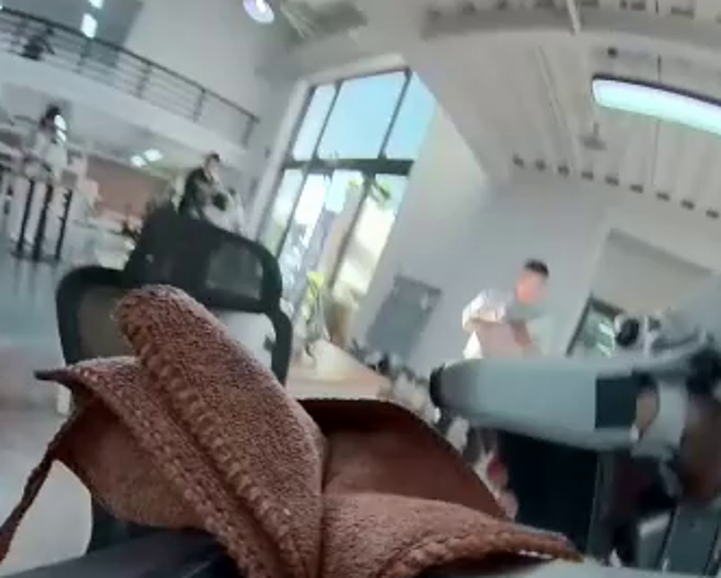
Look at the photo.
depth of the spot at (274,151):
254.9in
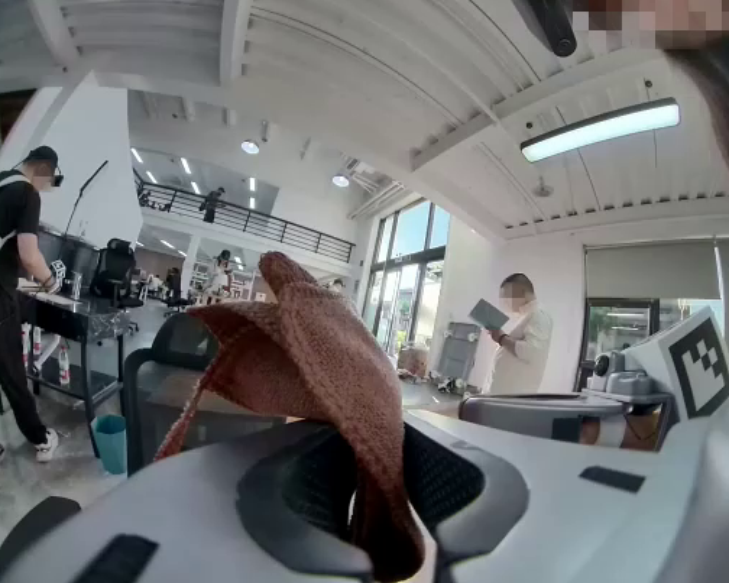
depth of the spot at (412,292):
205.2in
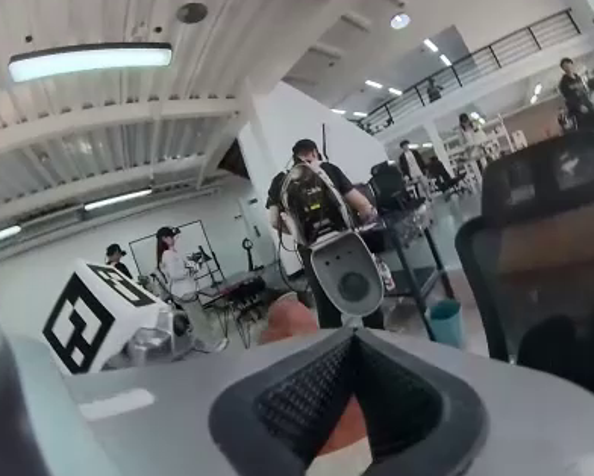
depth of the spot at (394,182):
113.9in
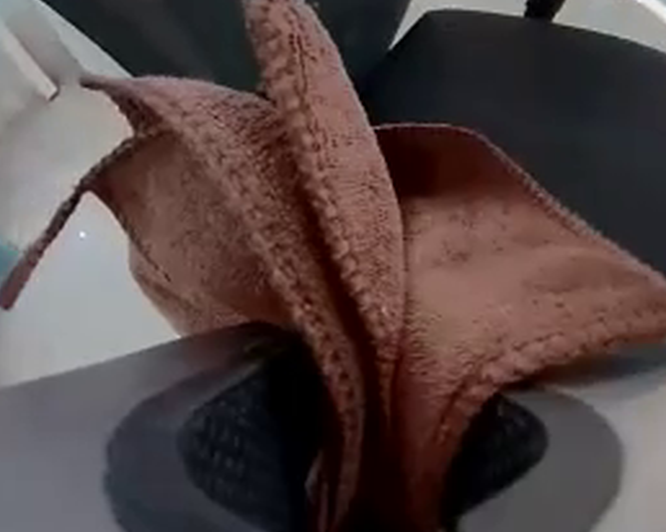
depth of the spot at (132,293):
39.0in
